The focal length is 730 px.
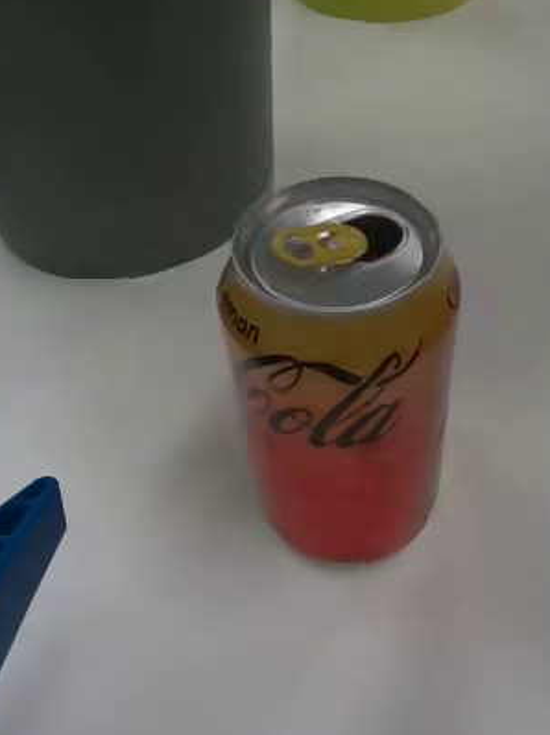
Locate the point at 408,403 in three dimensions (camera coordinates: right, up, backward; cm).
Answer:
(3.5, -0.9, -19.0)

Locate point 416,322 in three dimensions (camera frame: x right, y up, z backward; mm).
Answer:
(34, 11, -174)

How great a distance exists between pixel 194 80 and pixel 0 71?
0.245 feet

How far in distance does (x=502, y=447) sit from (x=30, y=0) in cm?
24.1

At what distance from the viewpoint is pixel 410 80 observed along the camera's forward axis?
0.473m

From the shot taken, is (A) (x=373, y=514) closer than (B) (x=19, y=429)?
Yes

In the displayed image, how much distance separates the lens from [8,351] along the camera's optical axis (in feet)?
1.123

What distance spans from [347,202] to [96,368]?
174mm

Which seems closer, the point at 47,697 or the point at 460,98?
the point at 47,697

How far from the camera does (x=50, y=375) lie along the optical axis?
33.0 cm

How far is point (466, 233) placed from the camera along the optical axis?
1.202 ft

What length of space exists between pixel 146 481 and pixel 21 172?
0.473ft

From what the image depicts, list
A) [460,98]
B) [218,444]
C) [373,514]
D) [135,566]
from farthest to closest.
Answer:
[460,98]
[218,444]
[135,566]
[373,514]

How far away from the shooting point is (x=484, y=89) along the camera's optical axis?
456 millimetres

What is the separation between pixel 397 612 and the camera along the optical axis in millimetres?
249

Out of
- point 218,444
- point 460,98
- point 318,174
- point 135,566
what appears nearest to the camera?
point 135,566

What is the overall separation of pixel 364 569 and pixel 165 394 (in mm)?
114

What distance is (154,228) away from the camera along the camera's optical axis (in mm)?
345

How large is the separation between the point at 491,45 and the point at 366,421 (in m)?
0.415

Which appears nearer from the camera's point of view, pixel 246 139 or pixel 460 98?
pixel 246 139

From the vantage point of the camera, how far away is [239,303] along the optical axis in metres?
0.182

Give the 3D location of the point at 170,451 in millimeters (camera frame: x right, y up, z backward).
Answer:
(-41, -33, -298)

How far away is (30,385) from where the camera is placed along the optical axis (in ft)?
1.075
